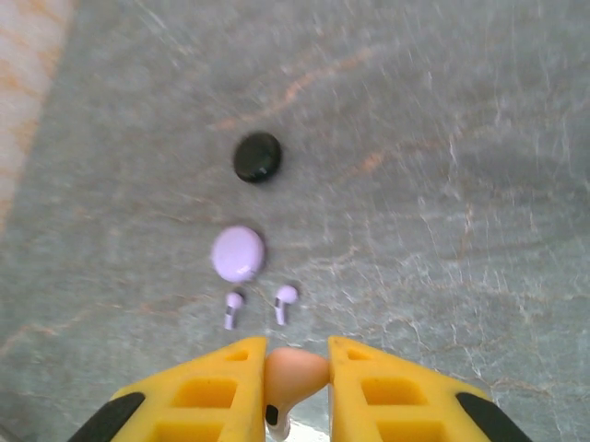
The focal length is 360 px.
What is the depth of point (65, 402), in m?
0.394
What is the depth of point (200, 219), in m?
0.363
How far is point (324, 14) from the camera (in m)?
0.349
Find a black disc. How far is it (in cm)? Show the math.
Pixel: (257, 157)
Endpoints: (257, 131), (257, 182)
Size in pixels = 182 - 131 = 51 px
True size ≈ 4.8 cm
Depth = focal length * true size / size in pixels = 360 * 4.8 / 51 = 33.9 cm
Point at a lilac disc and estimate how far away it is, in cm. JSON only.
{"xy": [238, 253], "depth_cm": 31.0}
